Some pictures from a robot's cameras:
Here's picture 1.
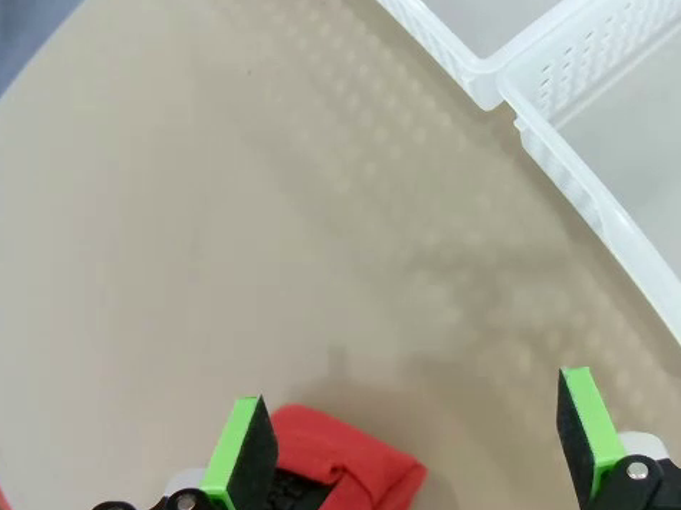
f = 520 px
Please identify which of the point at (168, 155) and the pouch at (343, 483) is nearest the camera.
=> the pouch at (343, 483)
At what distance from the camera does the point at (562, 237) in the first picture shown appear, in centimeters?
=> roughly 23.1 centimeters
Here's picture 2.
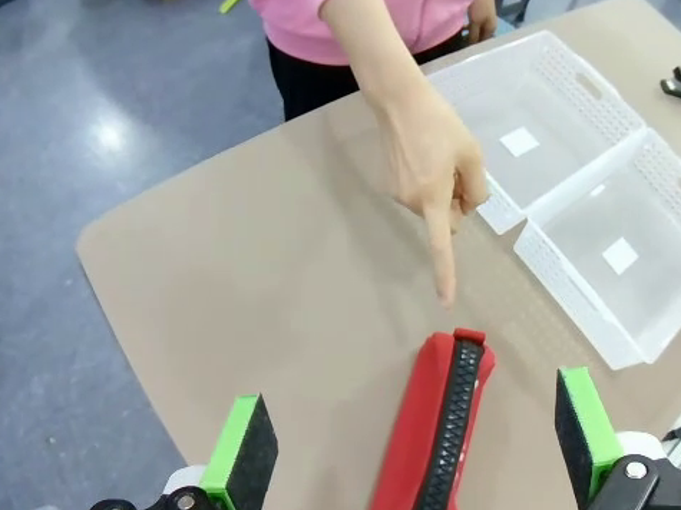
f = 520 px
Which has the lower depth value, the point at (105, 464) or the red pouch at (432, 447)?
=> the red pouch at (432, 447)
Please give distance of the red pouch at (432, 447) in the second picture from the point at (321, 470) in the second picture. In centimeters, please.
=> roughly 12.7 centimeters
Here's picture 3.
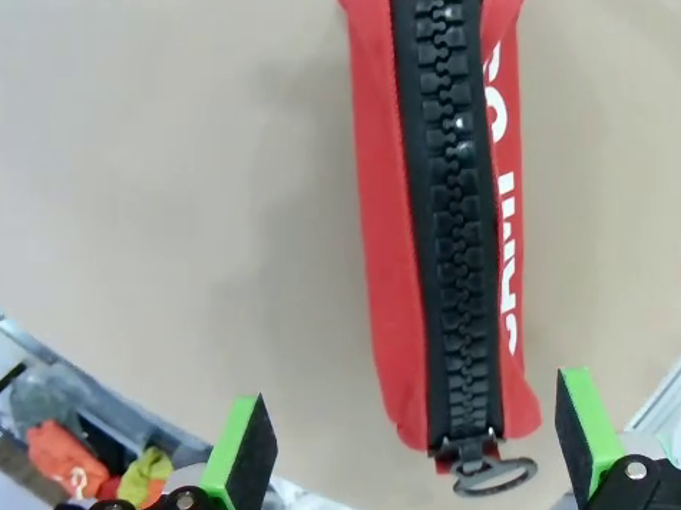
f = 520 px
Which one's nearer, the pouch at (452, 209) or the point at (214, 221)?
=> the pouch at (452, 209)
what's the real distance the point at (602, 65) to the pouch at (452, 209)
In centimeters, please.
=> roughly 14.3 centimeters
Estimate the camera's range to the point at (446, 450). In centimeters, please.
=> roughly 18.9 centimeters
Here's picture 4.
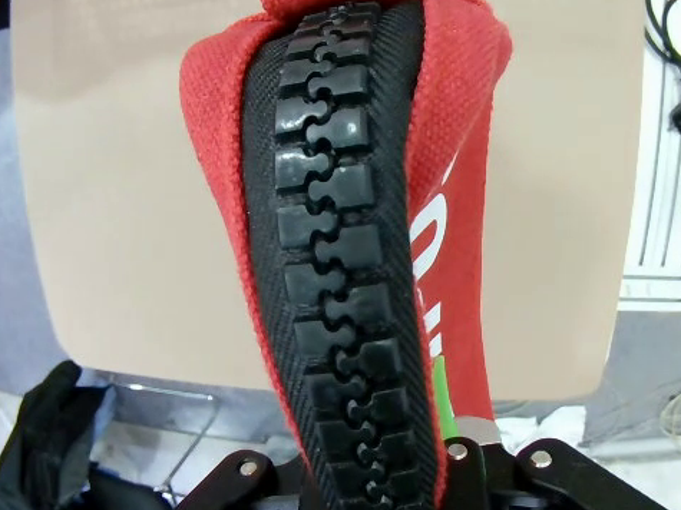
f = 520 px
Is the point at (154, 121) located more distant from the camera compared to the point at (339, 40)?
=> yes
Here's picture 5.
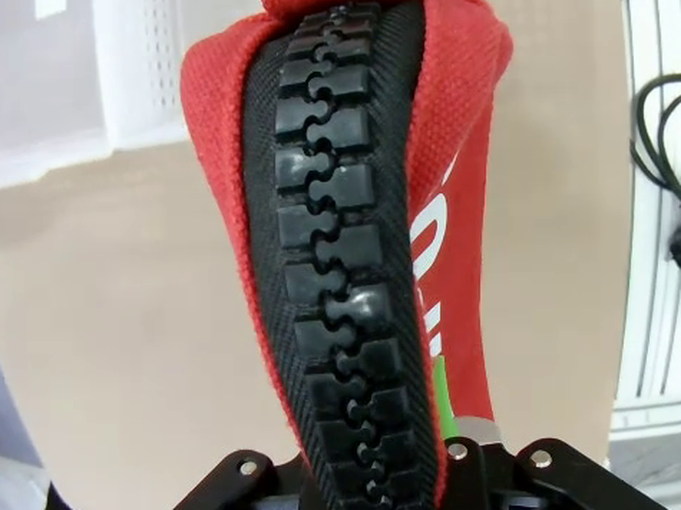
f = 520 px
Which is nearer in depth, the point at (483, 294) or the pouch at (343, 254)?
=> the pouch at (343, 254)
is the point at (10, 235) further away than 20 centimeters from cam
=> yes
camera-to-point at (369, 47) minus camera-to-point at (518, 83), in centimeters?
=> roughly -23.9 centimeters
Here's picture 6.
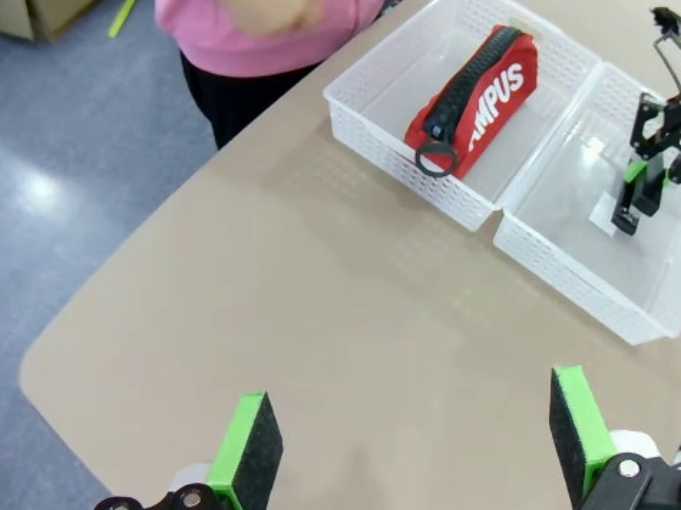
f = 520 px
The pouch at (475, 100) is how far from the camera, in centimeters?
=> roughly 50.1 centimeters
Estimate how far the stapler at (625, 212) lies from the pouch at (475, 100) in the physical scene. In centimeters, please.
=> roughly 21.4 centimeters
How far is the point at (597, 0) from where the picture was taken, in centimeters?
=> roughly 72.9 centimeters
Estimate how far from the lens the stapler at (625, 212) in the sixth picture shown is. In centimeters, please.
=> roughly 52.1 centimeters
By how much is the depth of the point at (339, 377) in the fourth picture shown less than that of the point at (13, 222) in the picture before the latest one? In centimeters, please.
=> 34.5 centimeters
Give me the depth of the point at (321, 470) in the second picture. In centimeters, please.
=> roughly 47.3 centimeters
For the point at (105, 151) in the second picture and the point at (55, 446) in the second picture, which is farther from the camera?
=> the point at (105, 151) in the second picture
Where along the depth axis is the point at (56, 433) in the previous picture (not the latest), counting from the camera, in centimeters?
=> roughly 49.1 centimeters
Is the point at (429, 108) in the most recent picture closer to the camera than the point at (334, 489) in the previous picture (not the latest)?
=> no
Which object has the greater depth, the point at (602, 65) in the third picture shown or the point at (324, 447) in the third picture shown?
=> the point at (324, 447) in the third picture shown
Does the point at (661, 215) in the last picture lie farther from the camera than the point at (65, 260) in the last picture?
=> no
